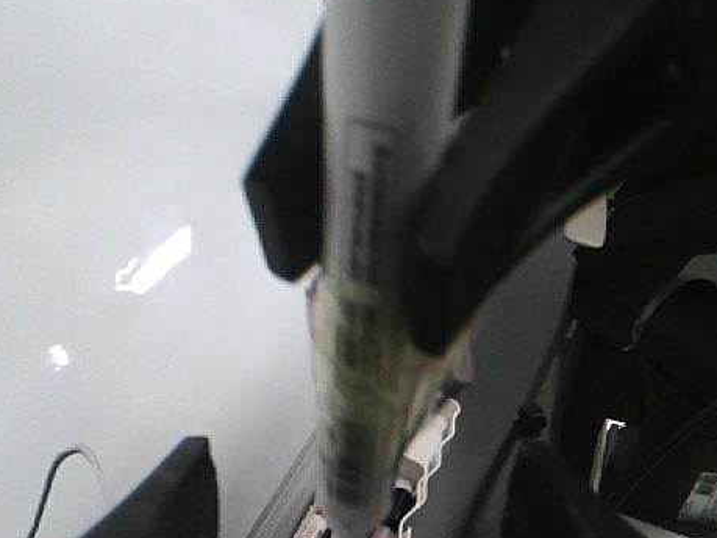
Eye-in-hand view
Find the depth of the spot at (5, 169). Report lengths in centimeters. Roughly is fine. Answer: About 32 cm
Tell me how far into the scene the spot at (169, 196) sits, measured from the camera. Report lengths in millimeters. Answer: About 389 mm
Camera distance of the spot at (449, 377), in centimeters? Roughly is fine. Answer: About 11 cm
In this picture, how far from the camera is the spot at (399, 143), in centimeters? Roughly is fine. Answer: About 8 cm
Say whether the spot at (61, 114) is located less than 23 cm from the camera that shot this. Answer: No
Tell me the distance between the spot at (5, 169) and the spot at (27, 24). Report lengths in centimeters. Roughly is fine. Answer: About 7 cm
